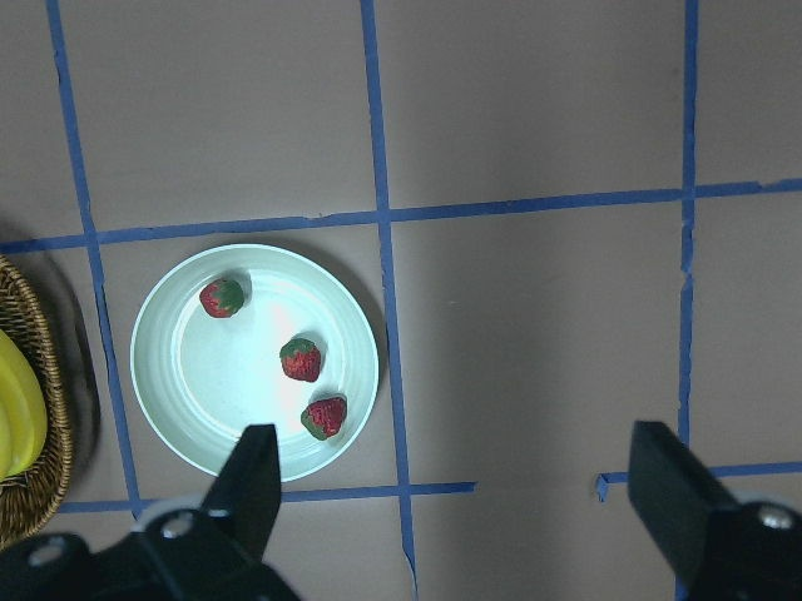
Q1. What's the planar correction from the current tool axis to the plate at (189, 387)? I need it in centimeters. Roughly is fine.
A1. 20 cm left, 10 cm down.

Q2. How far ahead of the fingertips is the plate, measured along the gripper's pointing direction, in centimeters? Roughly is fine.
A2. 31 cm.

